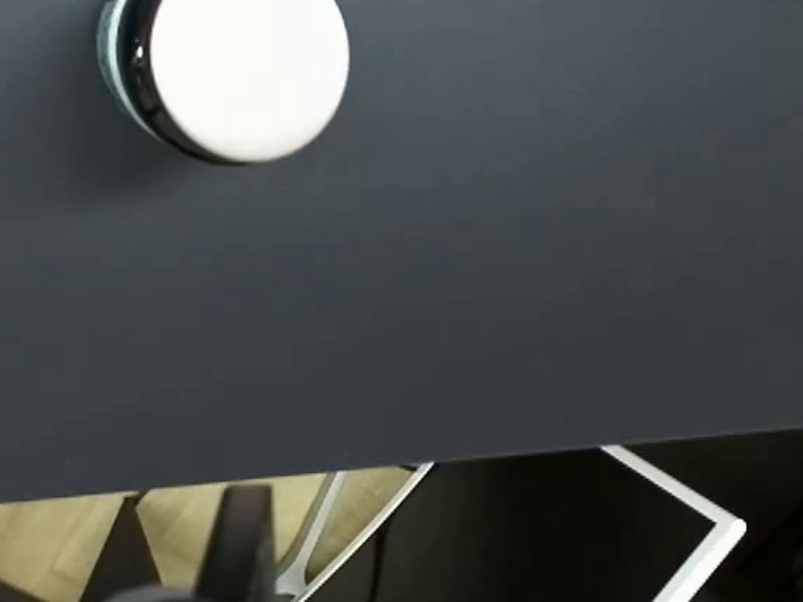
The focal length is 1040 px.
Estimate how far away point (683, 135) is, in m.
0.459
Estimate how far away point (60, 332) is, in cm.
39.9
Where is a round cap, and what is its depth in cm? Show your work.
Location: (249, 30)
Edge pixels: (149, 62), (347, 46)
Span in pixels = sqrt((347 - 149)**2 + (62 - 46)**2) = 199 px
True span ~ 5.3 cm
Depth = focal length * true span / span in pixels = 1040 * 5.3 / 199 = 27.7 cm
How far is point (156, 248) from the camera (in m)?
0.401
